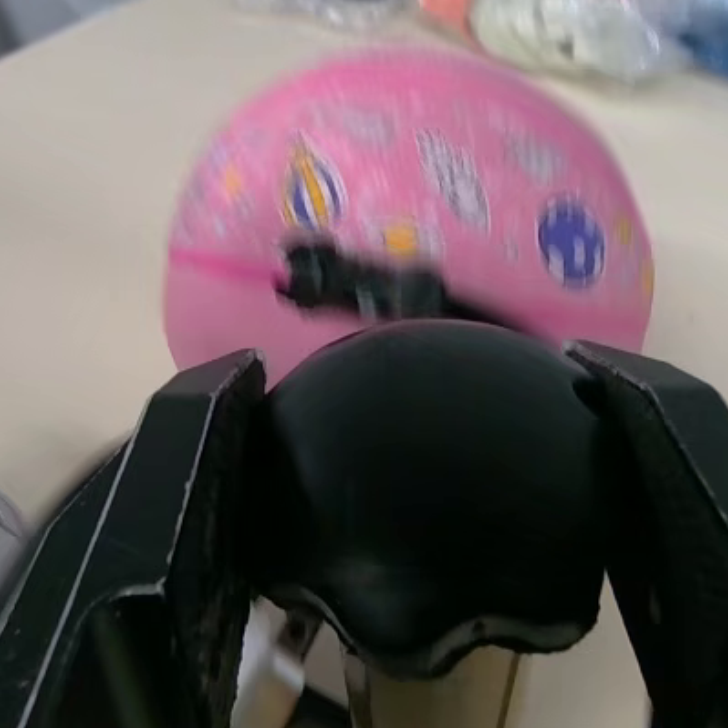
How wide is the rounded black T-handle, for grasping purposes, in mm?
38 mm
